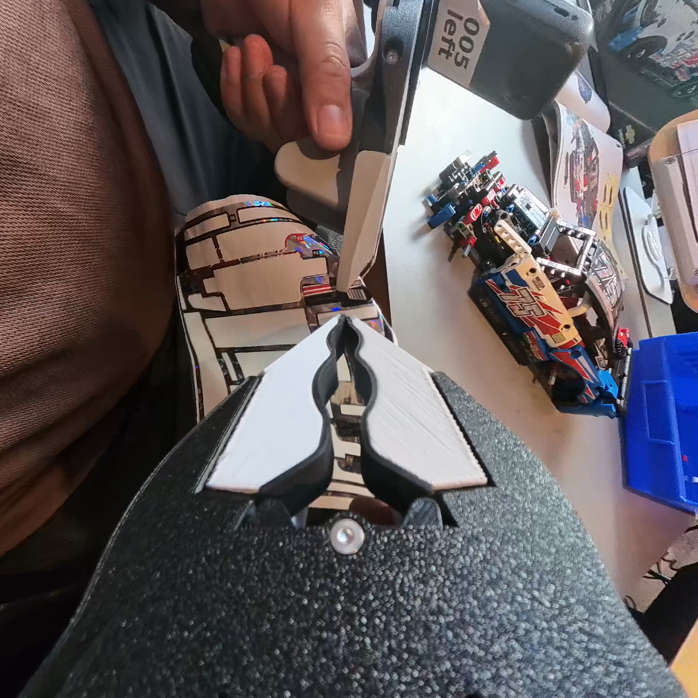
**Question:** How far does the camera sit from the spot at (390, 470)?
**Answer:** 6.8 centimeters

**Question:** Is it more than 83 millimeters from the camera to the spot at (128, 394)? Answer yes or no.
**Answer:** yes

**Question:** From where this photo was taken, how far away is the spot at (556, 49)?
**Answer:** 14.7 centimeters

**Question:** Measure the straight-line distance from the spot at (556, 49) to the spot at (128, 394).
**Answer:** 31.4 centimeters

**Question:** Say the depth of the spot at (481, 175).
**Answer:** 27.5 centimeters

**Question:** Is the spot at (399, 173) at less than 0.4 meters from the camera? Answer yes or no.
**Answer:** yes

